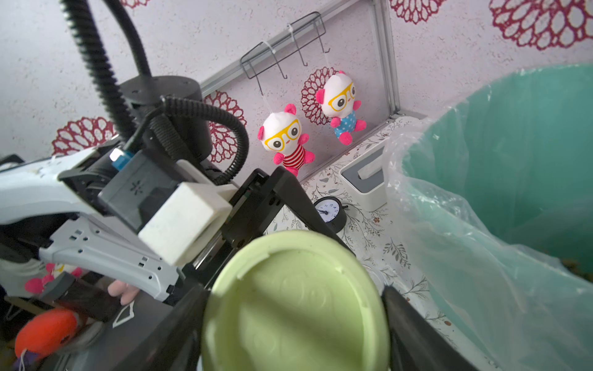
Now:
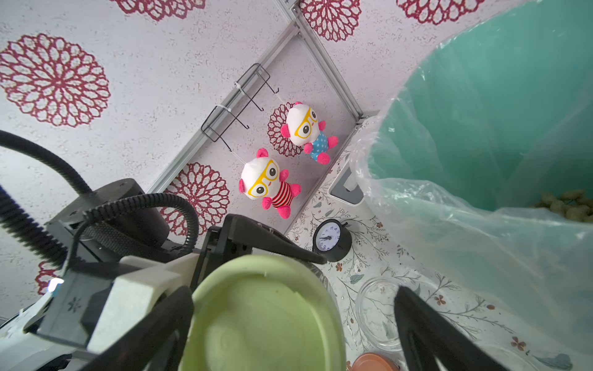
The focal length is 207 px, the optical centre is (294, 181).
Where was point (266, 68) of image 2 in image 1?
[324, 21]
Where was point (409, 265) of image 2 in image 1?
[390, 263]
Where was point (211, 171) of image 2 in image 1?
[236, 106]
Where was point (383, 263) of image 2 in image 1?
[367, 253]
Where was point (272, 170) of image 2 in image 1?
[295, 129]
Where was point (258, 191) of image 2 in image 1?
[275, 145]
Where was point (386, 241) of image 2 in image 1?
[377, 236]
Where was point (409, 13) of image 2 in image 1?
[496, 21]
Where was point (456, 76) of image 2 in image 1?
[520, 110]
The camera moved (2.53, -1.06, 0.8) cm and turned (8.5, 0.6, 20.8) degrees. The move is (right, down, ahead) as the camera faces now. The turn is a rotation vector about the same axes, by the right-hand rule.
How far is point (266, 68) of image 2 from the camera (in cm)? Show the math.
Match in image 1: (324, 21)
Lens distortion: small, but non-square pixels can throw off triangulation
Depth ≈ 63.4 cm
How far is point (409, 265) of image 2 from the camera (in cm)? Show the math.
Match in image 1: (390, 263)
Lens distortion: small, but non-square pixels can throw off triangulation
Depth ≈ 37.5 cm
